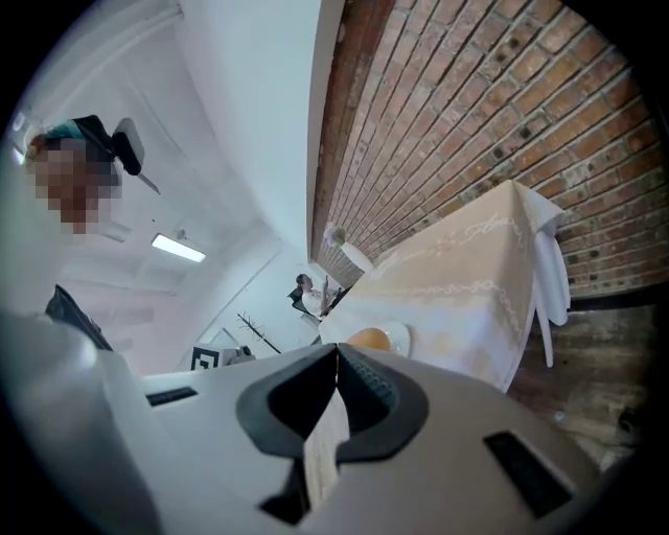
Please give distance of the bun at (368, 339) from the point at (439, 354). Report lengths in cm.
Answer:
Straight line: 10.2 cm.
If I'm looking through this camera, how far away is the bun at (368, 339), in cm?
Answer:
It's about 22.4 cm away.
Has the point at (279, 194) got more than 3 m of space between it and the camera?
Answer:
No.
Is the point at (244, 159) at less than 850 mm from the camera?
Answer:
No.
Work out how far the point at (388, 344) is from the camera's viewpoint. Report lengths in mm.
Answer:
219 mm, roughly.
